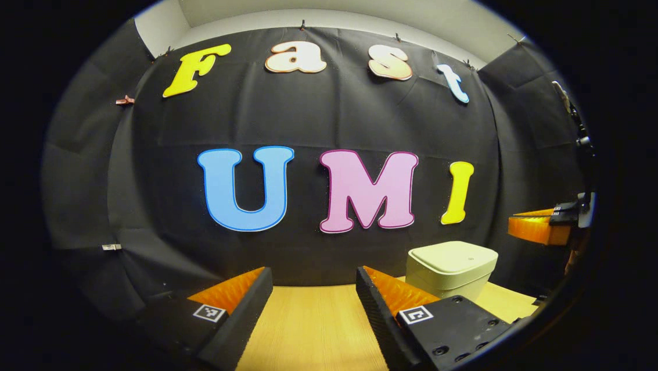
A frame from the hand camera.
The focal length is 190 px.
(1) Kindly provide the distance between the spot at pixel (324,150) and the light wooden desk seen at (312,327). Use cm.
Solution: 64.0 cm
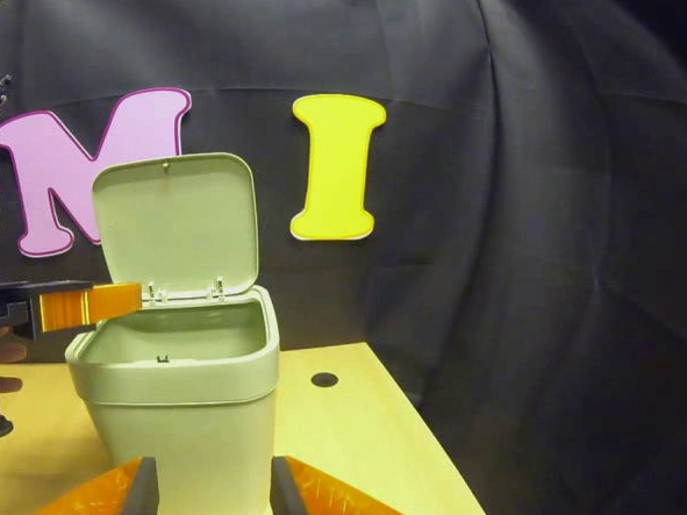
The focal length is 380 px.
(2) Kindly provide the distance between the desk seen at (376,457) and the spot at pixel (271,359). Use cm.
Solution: 32.8 cm
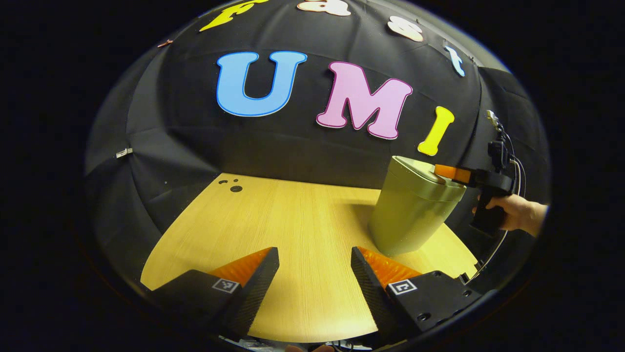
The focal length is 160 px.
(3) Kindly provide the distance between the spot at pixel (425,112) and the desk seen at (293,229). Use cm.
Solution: 76.6 cm
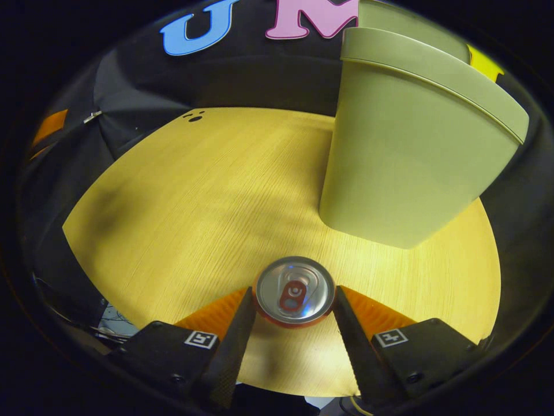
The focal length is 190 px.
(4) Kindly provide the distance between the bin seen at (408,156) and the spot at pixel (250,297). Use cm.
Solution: 18.6 cm
